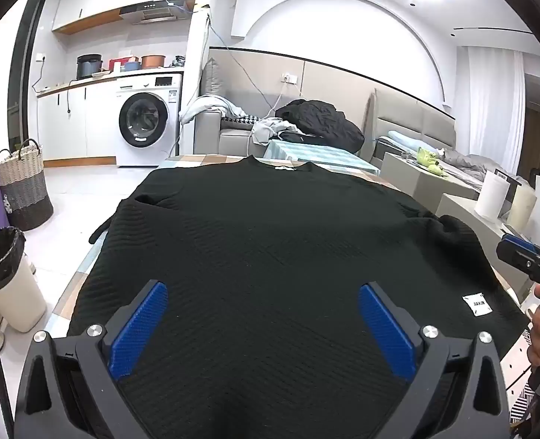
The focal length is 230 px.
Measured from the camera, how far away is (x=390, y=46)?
91.62 inches

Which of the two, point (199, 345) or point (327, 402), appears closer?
point (327, 402)

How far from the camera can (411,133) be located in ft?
8.953

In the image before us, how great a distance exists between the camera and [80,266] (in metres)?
0.262

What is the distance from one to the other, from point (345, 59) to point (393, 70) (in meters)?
0.800

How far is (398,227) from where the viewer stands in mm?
444

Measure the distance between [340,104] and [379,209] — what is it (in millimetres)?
2750

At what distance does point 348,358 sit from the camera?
0.674ft

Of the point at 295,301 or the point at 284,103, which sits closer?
the point at 295,301

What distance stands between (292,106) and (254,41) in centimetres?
115.4

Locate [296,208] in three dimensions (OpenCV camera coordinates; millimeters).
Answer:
(59, -25, 499)

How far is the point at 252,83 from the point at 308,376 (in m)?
3.019

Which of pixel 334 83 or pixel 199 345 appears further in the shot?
pixel 334 83

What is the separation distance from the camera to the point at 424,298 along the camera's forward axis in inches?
11.76

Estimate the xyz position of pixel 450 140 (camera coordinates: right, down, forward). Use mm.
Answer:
(3157, -1335, 2837)

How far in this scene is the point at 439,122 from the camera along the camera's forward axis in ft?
8.831

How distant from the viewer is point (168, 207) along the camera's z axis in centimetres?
39.6
